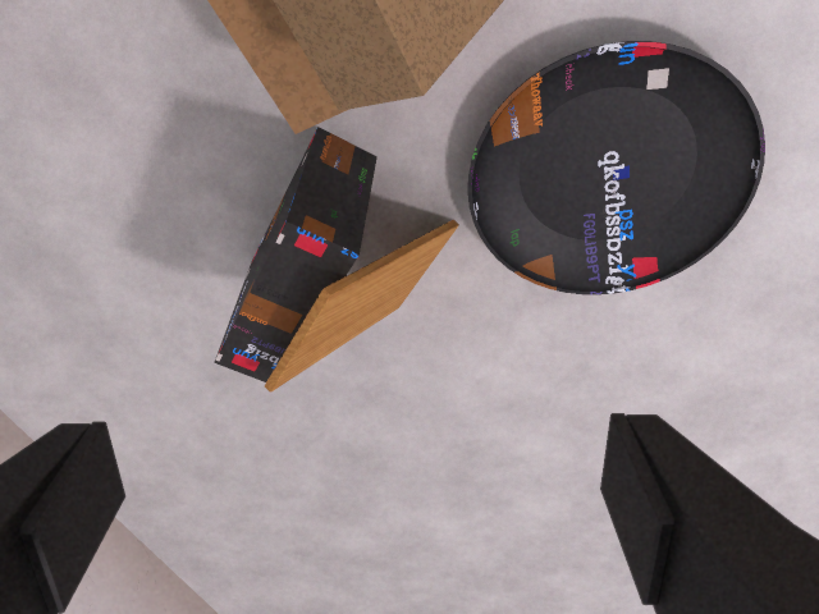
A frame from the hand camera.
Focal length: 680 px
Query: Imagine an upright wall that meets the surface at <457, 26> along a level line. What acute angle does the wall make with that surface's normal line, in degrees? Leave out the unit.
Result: 60
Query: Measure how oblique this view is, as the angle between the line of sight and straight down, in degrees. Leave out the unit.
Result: 42
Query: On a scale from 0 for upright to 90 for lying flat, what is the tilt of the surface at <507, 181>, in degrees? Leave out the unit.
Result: 71
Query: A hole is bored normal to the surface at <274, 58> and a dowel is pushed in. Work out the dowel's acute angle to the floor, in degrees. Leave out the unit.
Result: 90
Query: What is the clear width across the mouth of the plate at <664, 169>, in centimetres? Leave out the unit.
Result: 15.7
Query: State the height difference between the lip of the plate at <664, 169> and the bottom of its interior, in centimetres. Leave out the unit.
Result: 1.7
